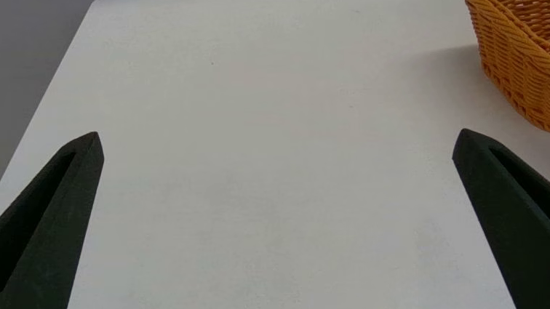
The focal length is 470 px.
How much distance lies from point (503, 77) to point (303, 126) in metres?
0.184

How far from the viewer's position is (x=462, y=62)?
0.498 metres

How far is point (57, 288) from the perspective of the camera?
0.083 meters

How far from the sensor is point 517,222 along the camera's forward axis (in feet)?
0.314

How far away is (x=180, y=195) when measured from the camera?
387mm

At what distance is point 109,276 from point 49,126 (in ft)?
0.679

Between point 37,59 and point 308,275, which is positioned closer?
point 308,275

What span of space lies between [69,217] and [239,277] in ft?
0.814

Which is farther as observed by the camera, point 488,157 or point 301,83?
point 301,83

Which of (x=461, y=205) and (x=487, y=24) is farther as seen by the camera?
(x=487, y=24)

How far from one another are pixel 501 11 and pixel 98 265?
380mm

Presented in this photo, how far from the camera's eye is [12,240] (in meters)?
0.080

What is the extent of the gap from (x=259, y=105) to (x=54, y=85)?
242 millimetres

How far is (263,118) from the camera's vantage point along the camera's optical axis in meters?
0.452

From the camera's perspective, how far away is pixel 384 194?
375 millimetres

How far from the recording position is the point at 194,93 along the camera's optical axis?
489mm

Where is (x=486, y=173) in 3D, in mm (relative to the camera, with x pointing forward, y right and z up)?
(109, 48, -4)

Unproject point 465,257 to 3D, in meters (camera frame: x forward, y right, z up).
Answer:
(0.329, 0.131, -0.072)

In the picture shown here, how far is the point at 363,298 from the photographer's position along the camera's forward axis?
31.0 centimetres

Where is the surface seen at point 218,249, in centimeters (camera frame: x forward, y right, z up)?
(34.5, -4.2, -7.1)

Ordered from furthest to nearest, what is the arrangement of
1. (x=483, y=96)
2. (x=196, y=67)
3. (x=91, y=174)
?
(x=196, y=67) → (x=483, y=96) → (x=91, y=174)

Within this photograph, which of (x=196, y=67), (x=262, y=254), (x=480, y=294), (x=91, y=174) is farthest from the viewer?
(x=196, y=67)

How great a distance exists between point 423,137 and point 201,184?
198 millimetres
